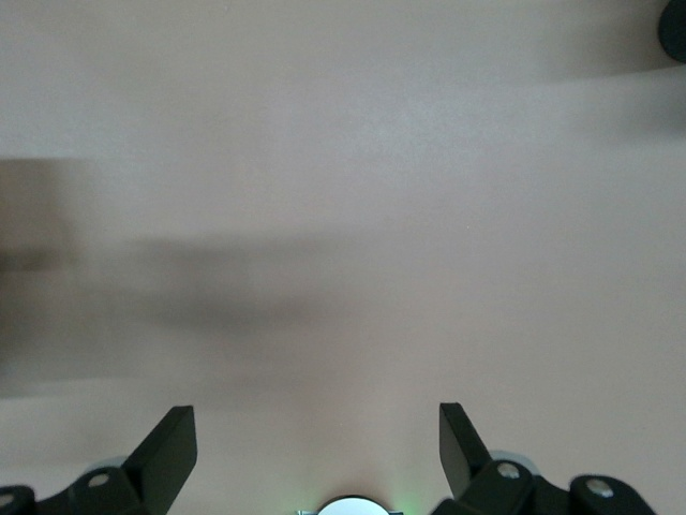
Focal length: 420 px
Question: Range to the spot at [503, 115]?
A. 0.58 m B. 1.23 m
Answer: A

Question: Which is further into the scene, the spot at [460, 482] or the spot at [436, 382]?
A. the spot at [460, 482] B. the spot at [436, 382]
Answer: B

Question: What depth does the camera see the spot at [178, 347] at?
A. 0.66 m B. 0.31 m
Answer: A

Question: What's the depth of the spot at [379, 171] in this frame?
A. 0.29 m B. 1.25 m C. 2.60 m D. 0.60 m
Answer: D

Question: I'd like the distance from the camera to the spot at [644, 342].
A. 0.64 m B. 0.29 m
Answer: A

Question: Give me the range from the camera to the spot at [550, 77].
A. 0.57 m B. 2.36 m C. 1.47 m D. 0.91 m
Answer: A

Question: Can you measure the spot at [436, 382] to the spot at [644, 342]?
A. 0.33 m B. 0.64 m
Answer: A

